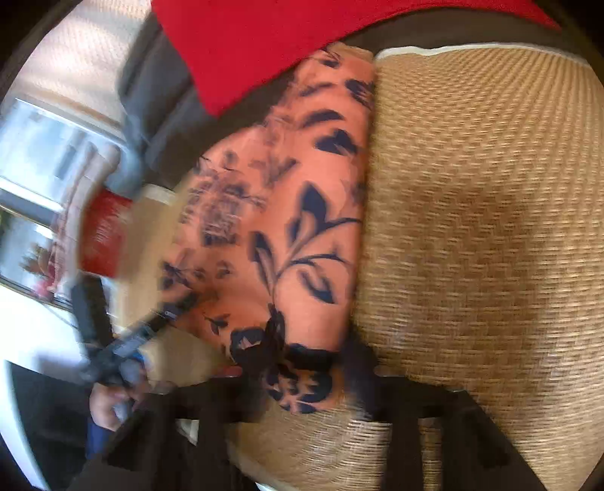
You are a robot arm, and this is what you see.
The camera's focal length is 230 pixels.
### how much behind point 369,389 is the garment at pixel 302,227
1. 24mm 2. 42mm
2

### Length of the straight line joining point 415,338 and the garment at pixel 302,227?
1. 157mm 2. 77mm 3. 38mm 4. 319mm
2

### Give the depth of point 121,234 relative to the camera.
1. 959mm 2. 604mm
2

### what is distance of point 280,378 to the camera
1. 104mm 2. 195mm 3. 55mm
1

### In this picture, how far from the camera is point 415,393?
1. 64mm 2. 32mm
1

